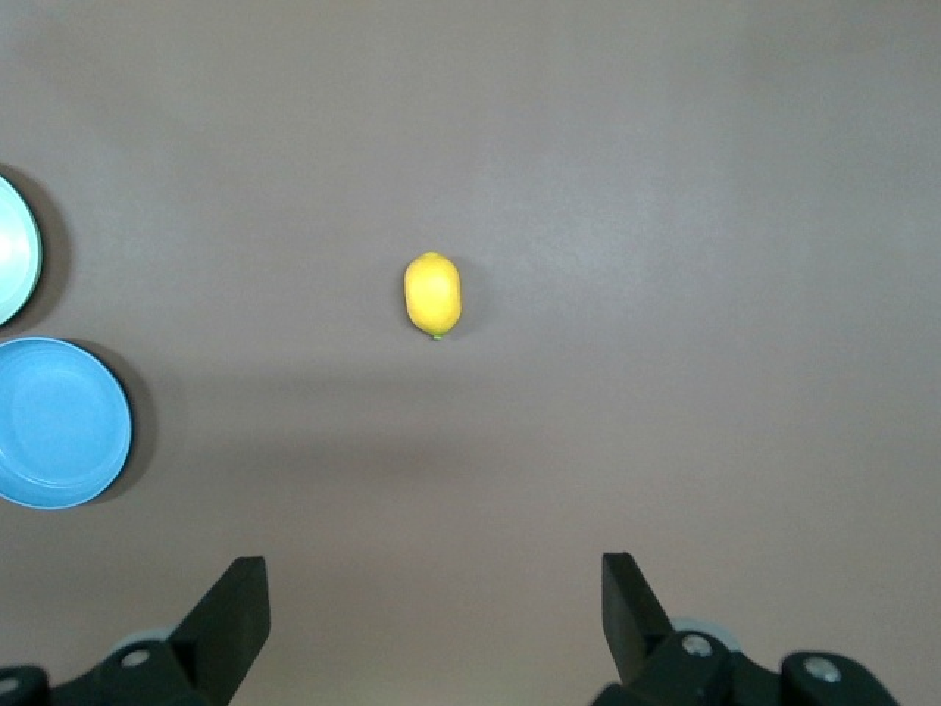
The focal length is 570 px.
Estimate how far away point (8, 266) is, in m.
0.641
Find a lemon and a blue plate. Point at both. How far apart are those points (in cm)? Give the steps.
Lemon: at (433, 280), depth: about 58.6 cm
Blue plate: at (63, 403), depth: about 65.6 cm
Offset in the image plane: about 45.6 cm
Depth offset = 65.6 - 58.6 = 7.0 cm
Distance = sqrt(offset in the image plane^2 + depth offset^2) = sqrt(45.6^2 + 7.0^2) = 46.1 cm
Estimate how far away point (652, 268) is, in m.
0.634
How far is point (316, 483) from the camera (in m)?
0.670
